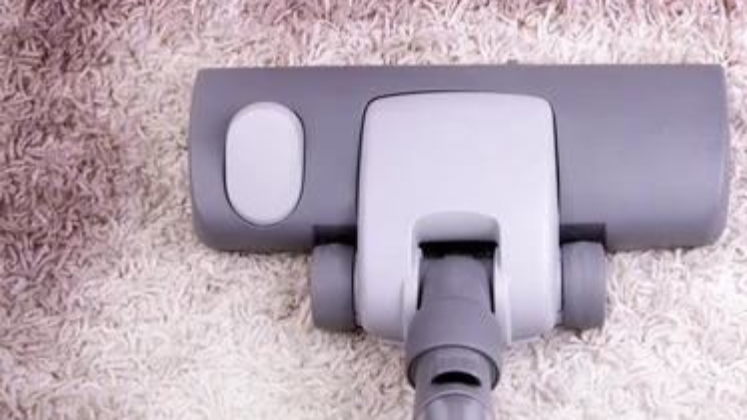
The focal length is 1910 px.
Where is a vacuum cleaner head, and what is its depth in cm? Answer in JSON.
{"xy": [458, 179], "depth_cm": 93.8}
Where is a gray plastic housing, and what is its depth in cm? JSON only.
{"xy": [596, 121], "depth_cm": 96.7}
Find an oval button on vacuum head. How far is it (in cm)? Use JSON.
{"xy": [264, 163], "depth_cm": 95.0}
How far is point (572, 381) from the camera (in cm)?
98.3
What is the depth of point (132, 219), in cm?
100.6
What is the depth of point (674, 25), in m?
1.040
